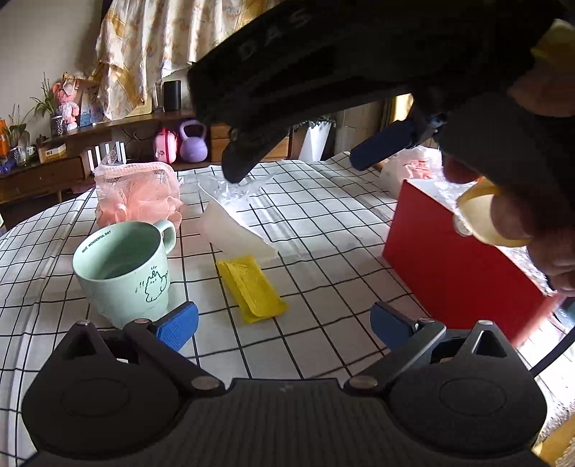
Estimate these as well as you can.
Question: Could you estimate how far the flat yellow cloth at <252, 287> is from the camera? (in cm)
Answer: 24.6 centimetres

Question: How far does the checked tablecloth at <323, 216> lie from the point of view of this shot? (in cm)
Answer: 40.1 centimetres

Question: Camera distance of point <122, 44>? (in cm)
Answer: 107.1 centimetres

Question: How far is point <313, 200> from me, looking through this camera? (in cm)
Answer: 44.5 centimetres

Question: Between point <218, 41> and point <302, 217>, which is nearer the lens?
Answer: Point <302, 217>

